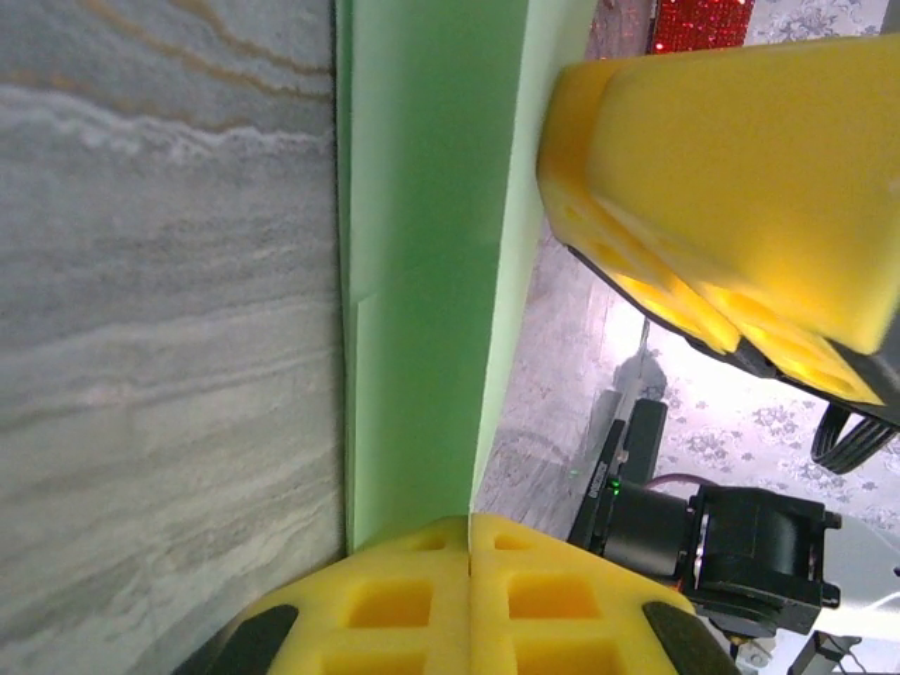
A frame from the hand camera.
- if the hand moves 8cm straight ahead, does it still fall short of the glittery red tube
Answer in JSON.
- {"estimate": true}
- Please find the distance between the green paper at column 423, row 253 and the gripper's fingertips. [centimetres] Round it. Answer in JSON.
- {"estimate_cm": 5}
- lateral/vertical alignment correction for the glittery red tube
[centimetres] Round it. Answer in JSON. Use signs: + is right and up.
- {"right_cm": 10, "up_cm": 9}
